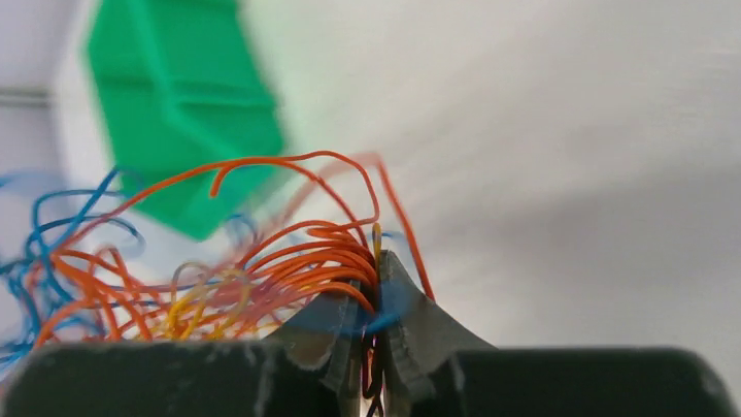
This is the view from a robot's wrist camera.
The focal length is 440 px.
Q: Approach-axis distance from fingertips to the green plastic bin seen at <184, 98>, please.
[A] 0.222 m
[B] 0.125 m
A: B
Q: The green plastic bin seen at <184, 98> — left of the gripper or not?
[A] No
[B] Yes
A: B
